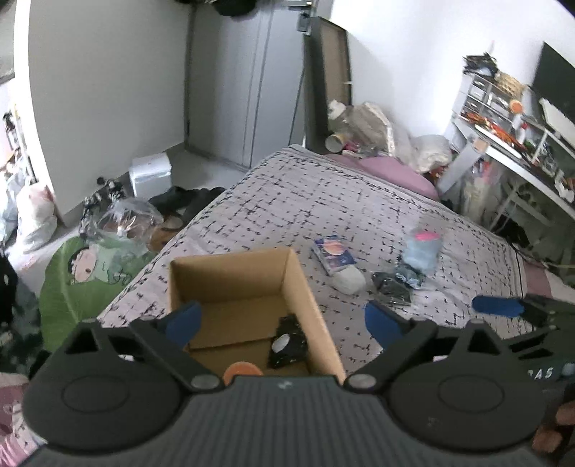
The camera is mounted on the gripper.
Q: the point at [391, 361] or the point at [338, 93] nearer to camera
A: point at [391, 361]
Q: In this image, which is closer: the point at [325, 416] or the point at [458, 269]?
A: point at [325, 416]
Q: How long would a straight line from the point at [325, 416] to the point at [421, 153] be, in centimetres? Leave out the unit.
A: 93.0
Q: Estimate the distance from the camera to the point at [421, 153]. Use centimetres. Leave out the unit.
A: 78.9
Q: Give me the depth of the point at [137, 216]. Use centimetres. Leave out the unit.
A: 102.4
